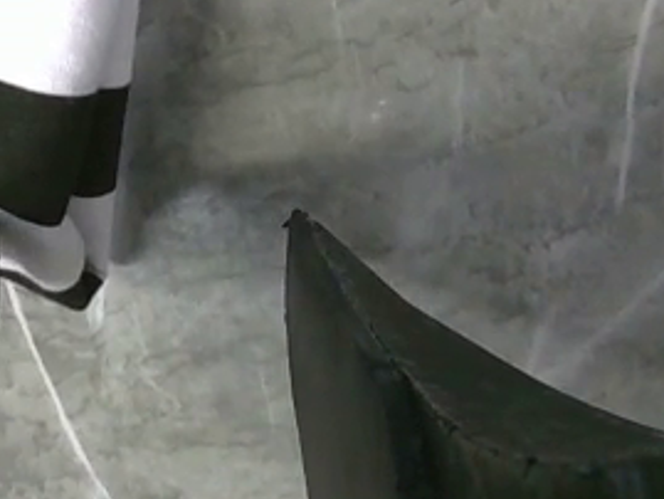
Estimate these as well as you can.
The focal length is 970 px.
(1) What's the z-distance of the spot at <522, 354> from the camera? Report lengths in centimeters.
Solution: That's 15.8 centimeters.
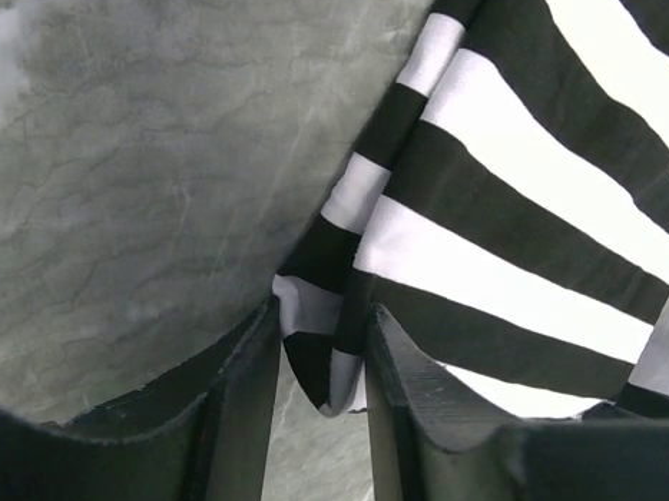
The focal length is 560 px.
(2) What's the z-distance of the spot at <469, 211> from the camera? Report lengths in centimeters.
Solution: That's 15.4 centimeters.
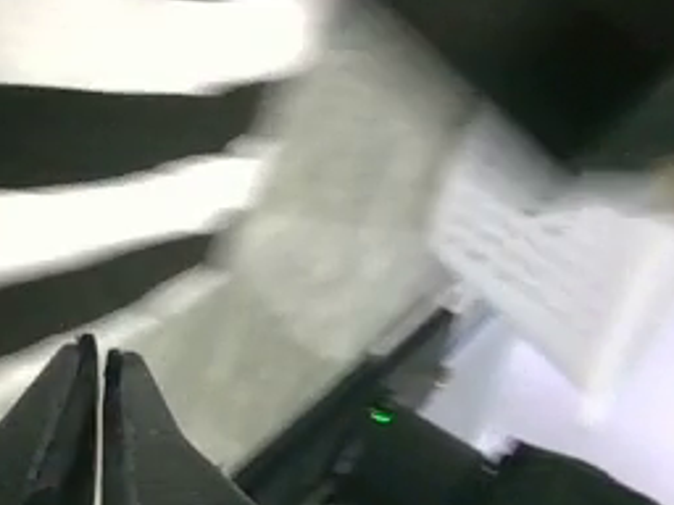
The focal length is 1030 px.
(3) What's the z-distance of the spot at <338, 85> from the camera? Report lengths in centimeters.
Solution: That's 35.3 centimeters.
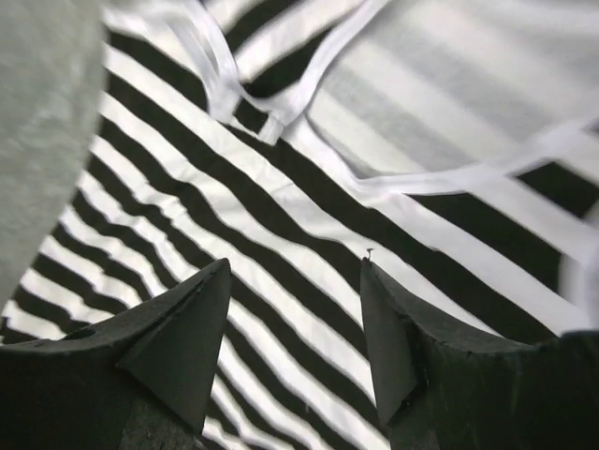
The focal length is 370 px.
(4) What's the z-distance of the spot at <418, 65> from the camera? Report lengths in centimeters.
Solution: That's 21.0 centimeters.
